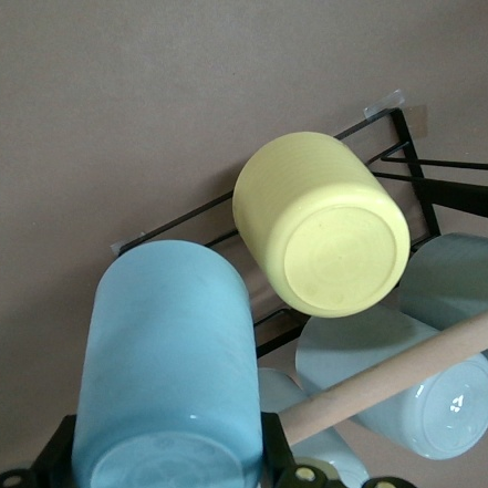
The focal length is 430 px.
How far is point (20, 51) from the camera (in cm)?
27.3
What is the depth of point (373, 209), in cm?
16.0
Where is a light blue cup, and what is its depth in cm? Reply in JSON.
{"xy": [167, 386], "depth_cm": 12.2}
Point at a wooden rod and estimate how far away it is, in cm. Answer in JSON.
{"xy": [417, 365], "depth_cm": 17.0}
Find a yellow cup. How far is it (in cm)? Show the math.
Location: (322, 222)
Edge pixels: (259, 267), (379, 182)
Apparent span = √((379 - 259)² + (267 - 182)²) = 147 px
True span ≈ 5.8 cm
Distance = focal length × true span / apparent span = 430 × 5.8 / 147 = 17.0 cm
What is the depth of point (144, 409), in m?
0.117
